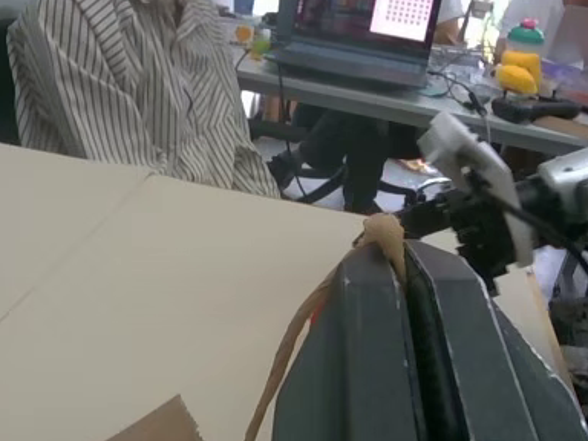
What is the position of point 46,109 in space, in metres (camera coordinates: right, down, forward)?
(-0.346, -0.156, 0.863)

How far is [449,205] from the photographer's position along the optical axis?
40.9 centimetres

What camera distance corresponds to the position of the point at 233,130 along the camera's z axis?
1019 millimetres

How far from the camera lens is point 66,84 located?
32.10 inches

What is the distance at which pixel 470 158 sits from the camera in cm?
39.2

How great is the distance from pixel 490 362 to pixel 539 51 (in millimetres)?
1262

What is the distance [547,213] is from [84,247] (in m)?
0.39

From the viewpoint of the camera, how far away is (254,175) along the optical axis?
1.03 metres

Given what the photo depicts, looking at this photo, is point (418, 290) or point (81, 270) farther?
point (81, 270)

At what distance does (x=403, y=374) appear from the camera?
0.07 meters

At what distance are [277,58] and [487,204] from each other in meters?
0.78

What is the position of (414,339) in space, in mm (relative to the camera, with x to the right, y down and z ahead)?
(14, 14, 70)

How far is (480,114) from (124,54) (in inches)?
23.17

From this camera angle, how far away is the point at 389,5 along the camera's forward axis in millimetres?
1165

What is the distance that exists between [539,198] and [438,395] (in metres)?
0.37

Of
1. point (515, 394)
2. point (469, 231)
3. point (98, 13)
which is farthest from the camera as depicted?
point (98, 13)

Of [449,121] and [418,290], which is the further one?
[449,121]

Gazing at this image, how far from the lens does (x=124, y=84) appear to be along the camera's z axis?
0.87 metres

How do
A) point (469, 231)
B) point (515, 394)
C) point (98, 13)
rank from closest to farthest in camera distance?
point (515, 394)
point (469, 231)
point (98, 13)

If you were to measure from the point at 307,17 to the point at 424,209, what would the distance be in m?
0.87

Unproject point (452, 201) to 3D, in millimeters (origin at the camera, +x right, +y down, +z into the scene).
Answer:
(109, -13, 409)

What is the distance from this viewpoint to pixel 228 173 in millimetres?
1007

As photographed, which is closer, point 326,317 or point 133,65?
point 326,317
